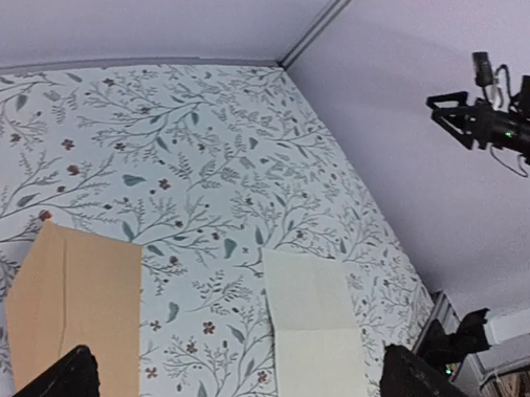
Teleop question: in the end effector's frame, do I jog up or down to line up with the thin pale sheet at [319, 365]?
down
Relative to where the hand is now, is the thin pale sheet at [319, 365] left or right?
right
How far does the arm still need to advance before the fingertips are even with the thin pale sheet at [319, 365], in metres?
0.248
